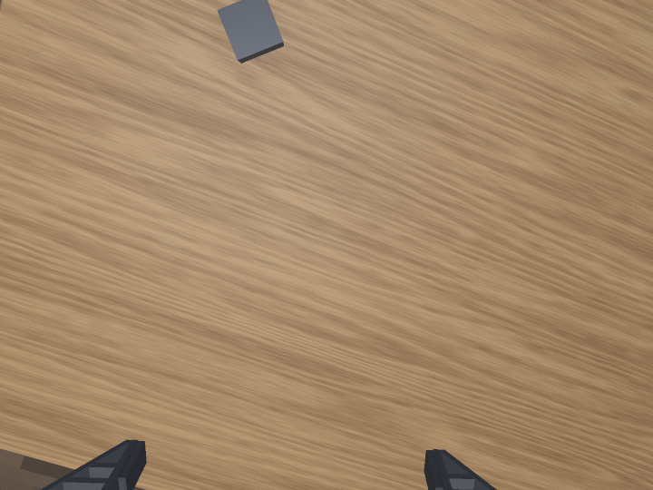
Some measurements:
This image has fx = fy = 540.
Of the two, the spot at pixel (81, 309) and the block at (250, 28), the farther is the spot at pixel (81, 309).
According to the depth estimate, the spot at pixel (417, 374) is 528 mm from the camera.
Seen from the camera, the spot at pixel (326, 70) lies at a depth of 447 mm.
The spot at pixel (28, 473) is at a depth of 1533 mm.
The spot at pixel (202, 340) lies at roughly 503 mm from the camera.
